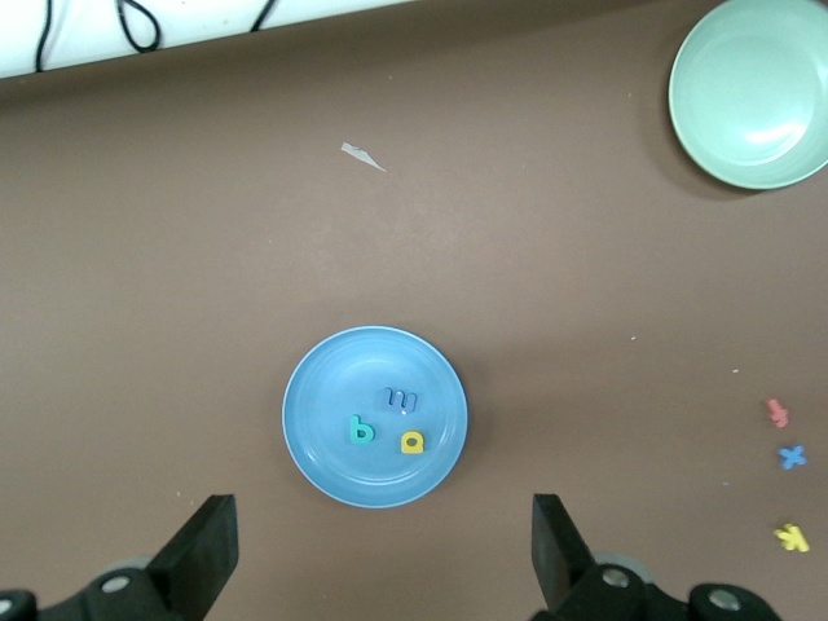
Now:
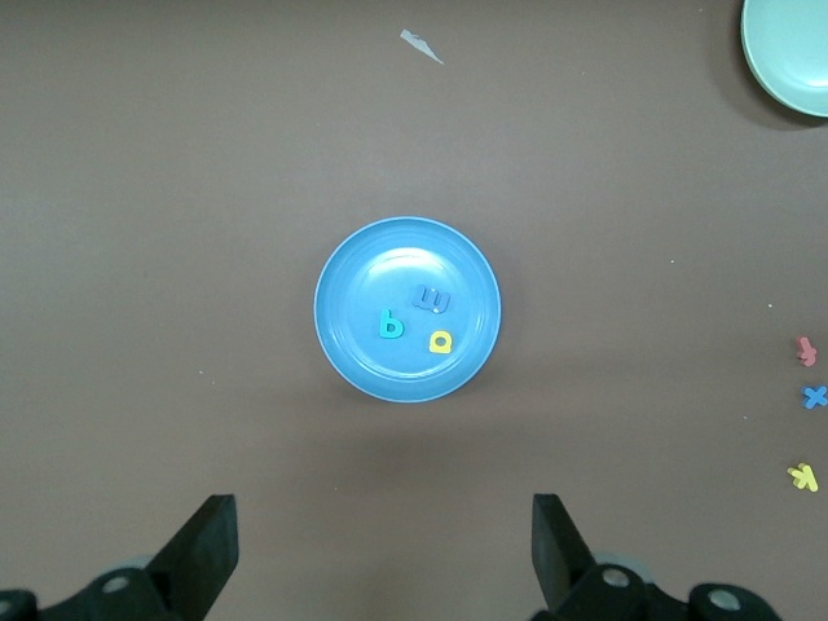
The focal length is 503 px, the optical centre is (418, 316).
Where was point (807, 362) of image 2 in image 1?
[780, 423]
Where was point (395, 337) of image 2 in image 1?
[366, 442]
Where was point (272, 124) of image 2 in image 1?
[224, 246]
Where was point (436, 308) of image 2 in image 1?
[404, 410]
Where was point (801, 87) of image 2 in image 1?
[734, 161]
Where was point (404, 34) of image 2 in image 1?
[344, 147]
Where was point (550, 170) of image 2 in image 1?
[502, 262]
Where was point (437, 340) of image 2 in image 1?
[409, 441]
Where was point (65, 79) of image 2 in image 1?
[19, 223]
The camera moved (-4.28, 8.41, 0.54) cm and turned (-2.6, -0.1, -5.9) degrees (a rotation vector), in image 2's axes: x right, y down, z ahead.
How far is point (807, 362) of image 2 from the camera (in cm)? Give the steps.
In image 1: (780, 423)
Lens distortion: small
Corrected for the turn = (780, 423) rotated by (2.6, 0.1, 5.9) degrees = (766, 436)
Disparity in y = 436 - 362 = 74 px
Pixels from centre = 436 - 316 = 120 px
Depth = (focal length * move down - pixels from centre * move ahead) / disparity = (503 * 8.41 - 120 * 0.54) / 74 = (4230.23 - 64.8) / 74 = 4165.43 / 74 = 56.3 cm
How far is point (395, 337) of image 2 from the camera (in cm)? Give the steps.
In image 1: (366, 442)
Lens distortion: small
Corrected for the turn = (366, 442) rotated by (2.6, 0.1, 5.9) degrees = (356, 412)
Disparity in y = 412 - 337 = 75 px
Pixels from centre = 412 - 316 = 96 px
Depth = (focal length * move down - pixels from centre * move ahead) / disparity = (503 * 8.41 - 96 * 0.54) / 75 = (4230.23 - 51.84) / 75 = 4178.39 / 75 = 55.7 cm
